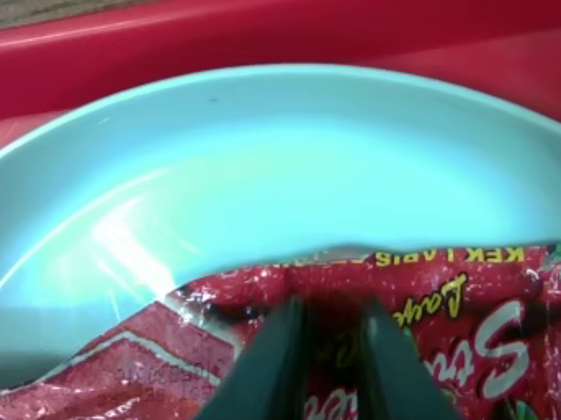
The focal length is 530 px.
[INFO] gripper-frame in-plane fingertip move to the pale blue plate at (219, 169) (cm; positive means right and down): [-2.0, -2.4]
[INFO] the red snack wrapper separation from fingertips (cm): 2.9
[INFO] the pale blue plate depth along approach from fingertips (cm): 1.4
